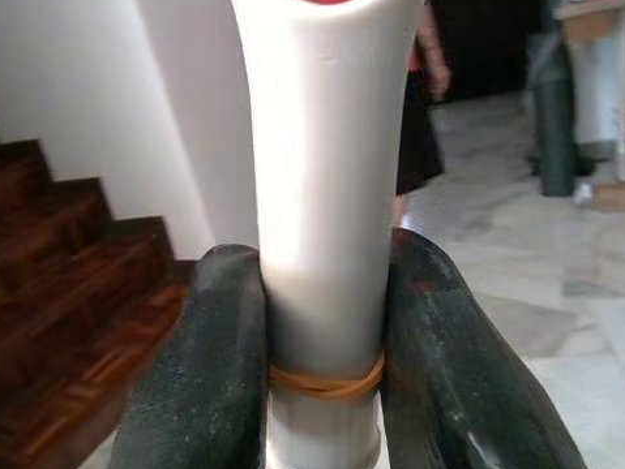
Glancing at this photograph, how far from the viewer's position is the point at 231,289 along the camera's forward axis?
79 millimetres

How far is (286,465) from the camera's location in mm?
97

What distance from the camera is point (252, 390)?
65 mm

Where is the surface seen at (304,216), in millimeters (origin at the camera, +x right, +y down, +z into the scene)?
(-1, -2, 74)

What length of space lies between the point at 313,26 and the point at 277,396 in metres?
0.058

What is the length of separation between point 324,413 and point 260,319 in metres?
0.022

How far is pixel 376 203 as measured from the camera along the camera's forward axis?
75 mm

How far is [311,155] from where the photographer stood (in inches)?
2.75

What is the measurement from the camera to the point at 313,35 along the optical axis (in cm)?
6.3

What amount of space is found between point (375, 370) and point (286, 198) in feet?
0.110

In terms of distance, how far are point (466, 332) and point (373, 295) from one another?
15 millimetres

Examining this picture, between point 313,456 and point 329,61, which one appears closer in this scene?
point 329,61

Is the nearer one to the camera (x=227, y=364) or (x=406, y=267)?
(x=227, y=364)

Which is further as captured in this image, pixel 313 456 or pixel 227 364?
pixel 313 456

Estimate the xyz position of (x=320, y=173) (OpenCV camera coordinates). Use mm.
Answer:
(1, -8, 71)

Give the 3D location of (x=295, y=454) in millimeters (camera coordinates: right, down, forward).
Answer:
(-3, 39, 94)

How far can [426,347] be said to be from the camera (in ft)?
0.239

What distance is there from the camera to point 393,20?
6.4 centimetres

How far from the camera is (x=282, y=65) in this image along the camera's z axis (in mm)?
66
